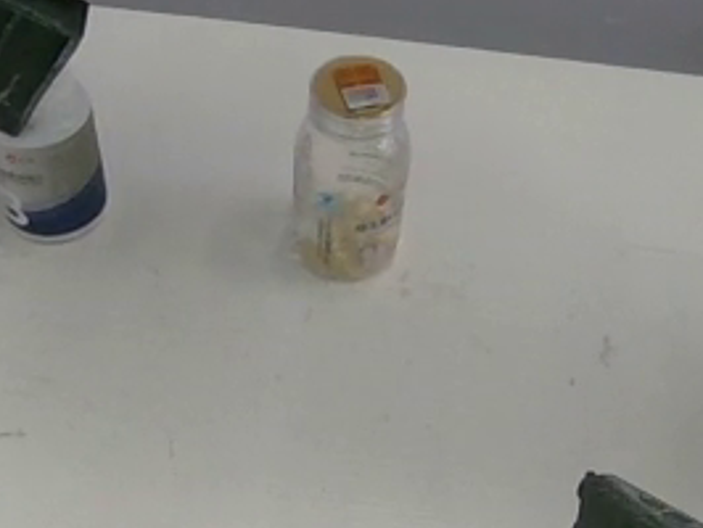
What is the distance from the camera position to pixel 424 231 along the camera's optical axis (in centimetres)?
50.9

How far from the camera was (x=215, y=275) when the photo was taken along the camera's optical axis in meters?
0.483

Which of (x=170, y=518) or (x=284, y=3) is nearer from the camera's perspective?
(x=170, y=518)

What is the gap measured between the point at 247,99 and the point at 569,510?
27.9 cm

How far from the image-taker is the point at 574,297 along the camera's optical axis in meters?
0.487

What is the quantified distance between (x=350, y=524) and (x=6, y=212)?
22.1cm

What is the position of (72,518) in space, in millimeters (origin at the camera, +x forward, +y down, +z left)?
(396, 101, 111)

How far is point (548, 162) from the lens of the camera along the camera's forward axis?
544 millimetres

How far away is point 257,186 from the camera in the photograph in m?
0.522

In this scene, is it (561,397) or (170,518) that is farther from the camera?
(561,397)

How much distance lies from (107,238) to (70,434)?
110 millimetres

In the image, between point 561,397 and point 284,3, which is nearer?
point 561,397

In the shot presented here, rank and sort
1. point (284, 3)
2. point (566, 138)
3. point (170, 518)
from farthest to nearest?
point (284, 3)
point (566, 138)
point (170, 518)

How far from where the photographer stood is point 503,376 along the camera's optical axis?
1.494ft

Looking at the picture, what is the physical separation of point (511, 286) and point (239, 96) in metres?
0.184

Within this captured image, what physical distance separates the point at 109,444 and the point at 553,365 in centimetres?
19.5

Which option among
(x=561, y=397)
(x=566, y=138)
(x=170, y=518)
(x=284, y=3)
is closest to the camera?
(x=170, y=518)

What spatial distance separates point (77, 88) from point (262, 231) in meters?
0.108

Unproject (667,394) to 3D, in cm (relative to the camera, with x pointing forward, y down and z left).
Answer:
(45.5, 5.7, -13.5)

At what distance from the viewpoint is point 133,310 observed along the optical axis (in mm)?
467

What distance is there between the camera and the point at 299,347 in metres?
0.459

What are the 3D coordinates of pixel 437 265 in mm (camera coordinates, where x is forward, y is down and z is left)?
(495, 1, -39)

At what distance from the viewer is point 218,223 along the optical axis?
50.4cm
